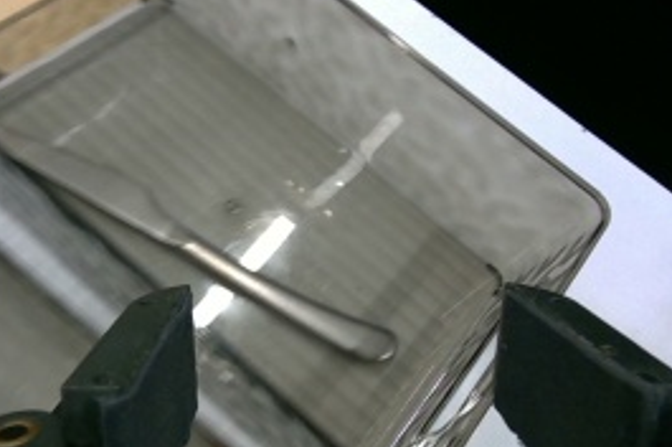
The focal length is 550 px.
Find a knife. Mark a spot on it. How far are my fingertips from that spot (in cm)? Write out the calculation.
Where the fingertips would meet: pixel (348, 321), depth: about 11.4 cm
Knife: pixel (97, 184), depth: about 26.0 cm
Forward = object depth - fingertip depth = 26.0 - 11.4 = 14.6 cm
Right of the fingertips: about -10.6 cm
Down from the fingertips: about -5.5 cm
Total distance = sqrt(forward^2 + right^2 + down^2) = sqrt(14.6^2 + (-10.6)^2 + (-5.5)^2) = 18.9 cm
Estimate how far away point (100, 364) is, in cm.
7.4
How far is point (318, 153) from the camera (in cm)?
29.8
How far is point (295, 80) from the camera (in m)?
0.295
